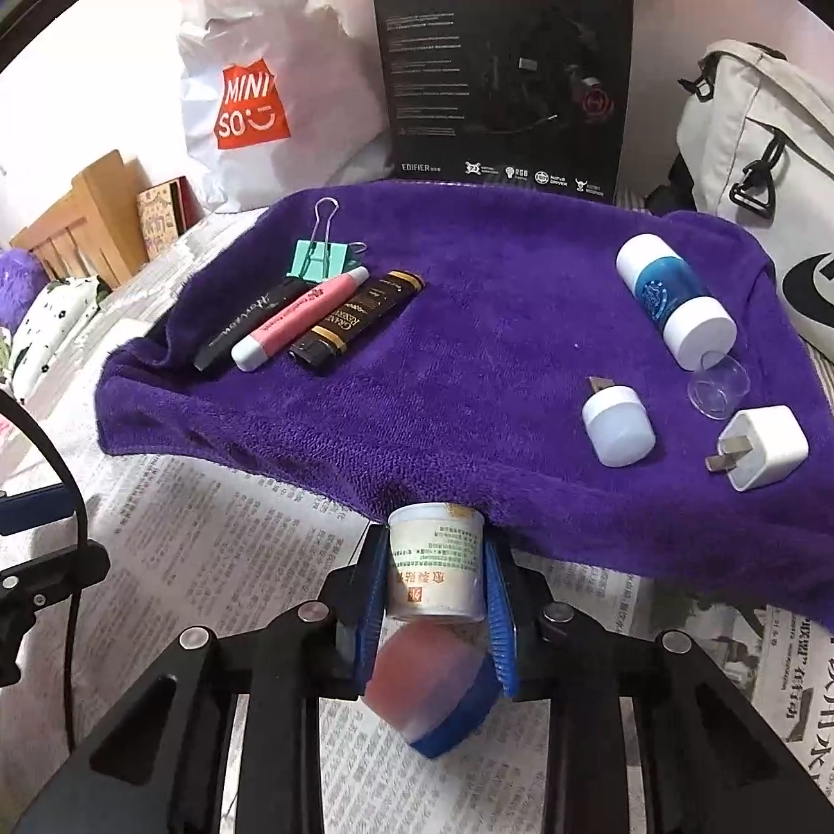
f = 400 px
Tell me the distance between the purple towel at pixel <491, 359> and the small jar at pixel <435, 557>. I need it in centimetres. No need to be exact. 10 centimetres
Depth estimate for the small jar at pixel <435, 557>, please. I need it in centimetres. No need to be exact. 10 centimetres
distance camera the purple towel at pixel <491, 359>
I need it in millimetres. 172 millimetres
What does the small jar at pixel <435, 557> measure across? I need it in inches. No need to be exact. 1 inch
